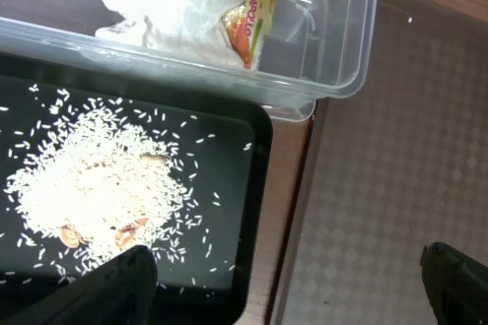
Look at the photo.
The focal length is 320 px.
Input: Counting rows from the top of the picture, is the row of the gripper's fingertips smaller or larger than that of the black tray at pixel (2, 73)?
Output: larger
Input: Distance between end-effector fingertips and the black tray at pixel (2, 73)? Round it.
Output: 31 cm
